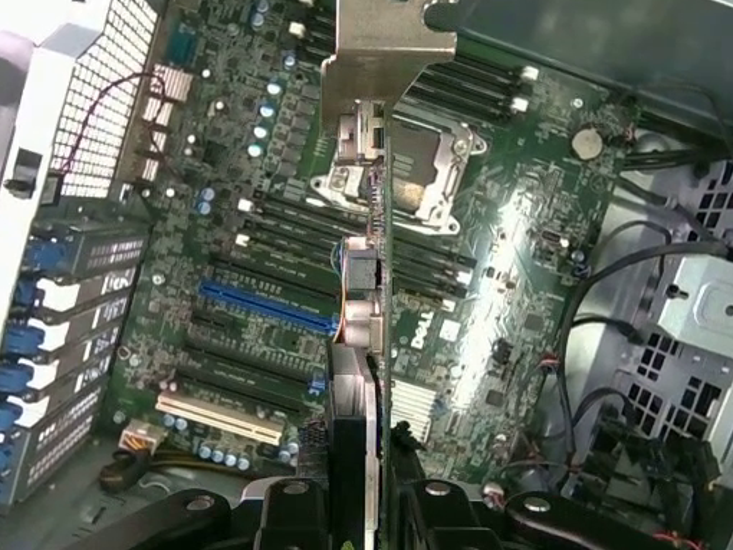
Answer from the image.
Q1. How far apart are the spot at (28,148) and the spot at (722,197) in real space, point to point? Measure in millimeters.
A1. approx 400 mm

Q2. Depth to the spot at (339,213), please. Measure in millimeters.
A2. Depth: 373 mm.

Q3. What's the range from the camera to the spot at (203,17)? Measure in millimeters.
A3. 355 mm.

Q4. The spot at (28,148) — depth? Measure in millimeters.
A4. It's roughly 215 mm from the lens.

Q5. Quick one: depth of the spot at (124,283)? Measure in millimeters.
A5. Somewhere near 346 mm.

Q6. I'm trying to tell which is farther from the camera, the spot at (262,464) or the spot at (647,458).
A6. I'd go with the spot at (262,464).

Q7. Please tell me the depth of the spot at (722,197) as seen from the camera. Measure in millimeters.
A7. I'd say 379 mm.

